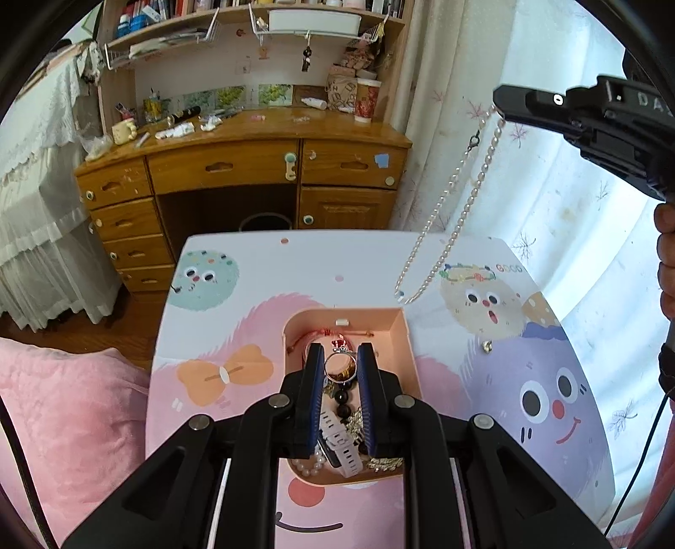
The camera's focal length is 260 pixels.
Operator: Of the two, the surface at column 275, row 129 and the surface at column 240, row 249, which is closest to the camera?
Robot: the surface at column 240, row 249
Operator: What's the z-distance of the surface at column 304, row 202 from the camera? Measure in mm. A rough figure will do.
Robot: 817mm
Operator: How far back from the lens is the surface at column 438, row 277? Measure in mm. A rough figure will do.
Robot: 399mm
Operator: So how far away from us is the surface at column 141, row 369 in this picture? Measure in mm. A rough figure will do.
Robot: 422mm
